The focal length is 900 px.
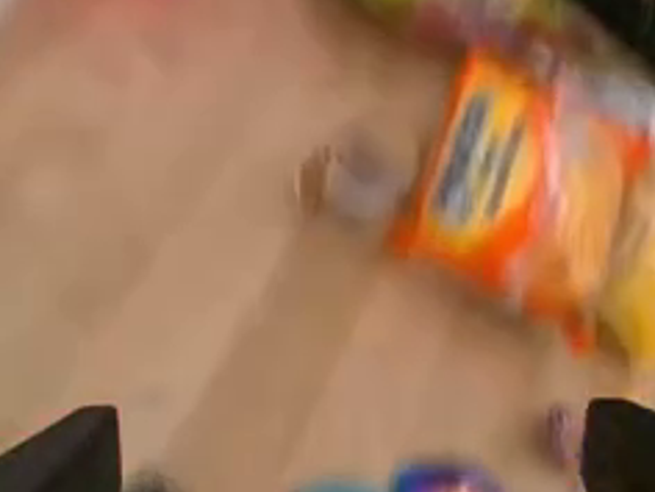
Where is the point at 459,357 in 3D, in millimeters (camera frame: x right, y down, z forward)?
(65, 56, 455)

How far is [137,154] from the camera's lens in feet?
1.326

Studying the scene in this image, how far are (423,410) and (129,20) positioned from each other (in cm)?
23.6

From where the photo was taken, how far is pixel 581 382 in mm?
497

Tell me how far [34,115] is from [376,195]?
0.158 meters

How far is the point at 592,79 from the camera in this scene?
633 mm

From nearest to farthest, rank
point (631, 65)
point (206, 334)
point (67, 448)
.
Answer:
point (67, 448), point (206, 334), point (631, 65)

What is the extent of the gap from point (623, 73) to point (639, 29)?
40 millimetres

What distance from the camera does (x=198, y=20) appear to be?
467 millimetres

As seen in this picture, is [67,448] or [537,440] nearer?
[67,448]

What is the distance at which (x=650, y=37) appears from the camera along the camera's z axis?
0.697m

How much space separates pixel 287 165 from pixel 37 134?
0.127 m

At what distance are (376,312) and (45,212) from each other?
16.5 centimetres

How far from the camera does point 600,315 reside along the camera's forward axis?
0.517 meters

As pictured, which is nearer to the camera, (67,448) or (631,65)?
(67,448)

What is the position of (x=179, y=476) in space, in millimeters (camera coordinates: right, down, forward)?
(-58, 89, 342)

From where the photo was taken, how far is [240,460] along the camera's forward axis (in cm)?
36.0

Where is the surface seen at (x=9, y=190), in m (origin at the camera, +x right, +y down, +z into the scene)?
(-0.130, -0.023, 0.360)

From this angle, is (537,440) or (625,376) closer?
(537,440)

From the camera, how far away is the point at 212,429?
360mm

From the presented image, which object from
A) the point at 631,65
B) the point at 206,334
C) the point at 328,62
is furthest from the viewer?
the point at 631,65

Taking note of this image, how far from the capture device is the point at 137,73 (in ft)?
1.401

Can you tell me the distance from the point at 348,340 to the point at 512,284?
0.094 meters
